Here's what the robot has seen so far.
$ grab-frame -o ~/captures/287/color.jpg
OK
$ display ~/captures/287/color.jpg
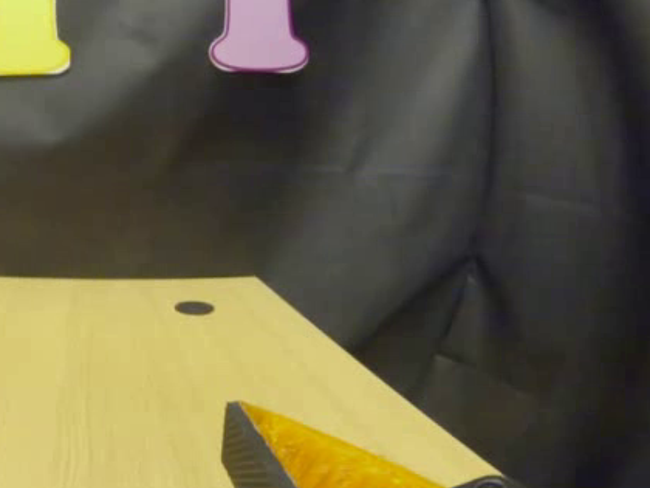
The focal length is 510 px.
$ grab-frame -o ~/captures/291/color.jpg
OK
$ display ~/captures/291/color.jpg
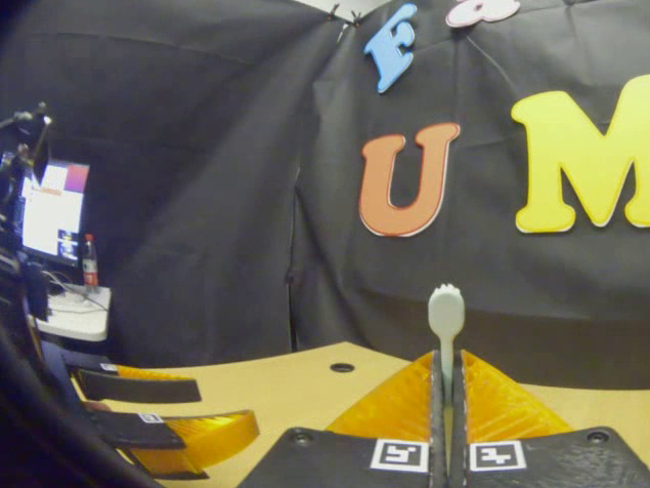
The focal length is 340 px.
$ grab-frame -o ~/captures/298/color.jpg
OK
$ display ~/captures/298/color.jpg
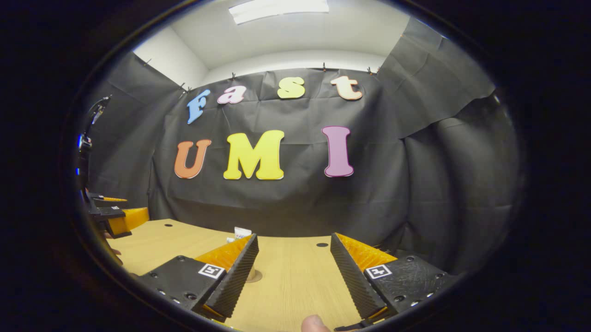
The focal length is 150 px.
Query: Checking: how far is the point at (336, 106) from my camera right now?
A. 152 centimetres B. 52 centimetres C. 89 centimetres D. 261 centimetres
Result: C.
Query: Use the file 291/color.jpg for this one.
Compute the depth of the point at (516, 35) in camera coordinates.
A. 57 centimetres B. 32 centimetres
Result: A.
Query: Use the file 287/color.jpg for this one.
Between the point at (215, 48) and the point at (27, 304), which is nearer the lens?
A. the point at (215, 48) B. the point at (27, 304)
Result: B.
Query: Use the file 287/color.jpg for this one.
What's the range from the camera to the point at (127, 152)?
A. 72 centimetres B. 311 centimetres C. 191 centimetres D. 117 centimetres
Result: A.
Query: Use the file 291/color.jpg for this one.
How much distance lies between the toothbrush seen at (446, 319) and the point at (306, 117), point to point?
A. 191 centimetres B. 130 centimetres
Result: B.
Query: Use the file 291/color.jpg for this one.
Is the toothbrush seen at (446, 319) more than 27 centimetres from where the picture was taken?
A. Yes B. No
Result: B.
